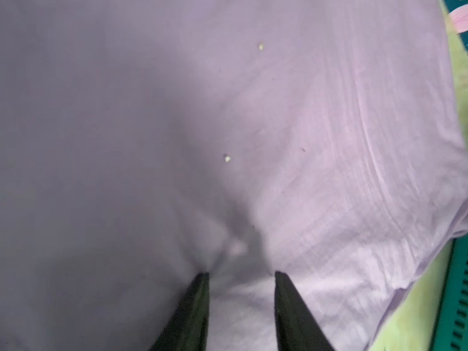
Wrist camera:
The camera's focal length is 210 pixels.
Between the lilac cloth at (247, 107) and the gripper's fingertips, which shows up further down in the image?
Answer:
the gripper's fingertips
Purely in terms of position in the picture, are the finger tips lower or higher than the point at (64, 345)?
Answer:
higher
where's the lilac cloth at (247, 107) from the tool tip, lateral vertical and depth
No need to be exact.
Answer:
0.00 metres left, 0.07 metres up, 0.04 metres forward
